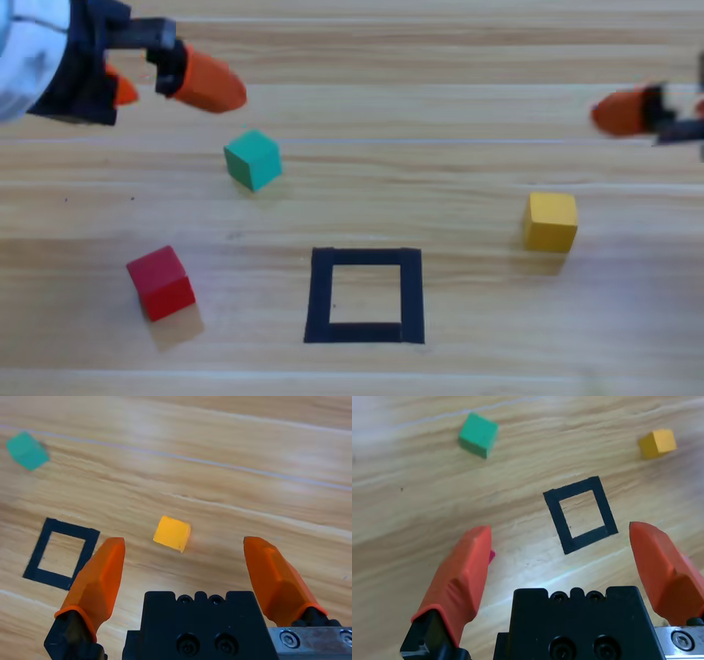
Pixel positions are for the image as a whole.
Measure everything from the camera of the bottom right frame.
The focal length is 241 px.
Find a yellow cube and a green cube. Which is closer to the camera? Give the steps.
Yellow cube: pixel (656, 442), depth ≈ 39.4 cm
Green cube: pixel (478, 434), depth ≈ 32.1 cm
Comparison: 32.1 < 39.4
Closer: green cube
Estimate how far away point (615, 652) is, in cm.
6.3
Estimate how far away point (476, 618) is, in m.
0.331
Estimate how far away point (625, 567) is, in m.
0.398
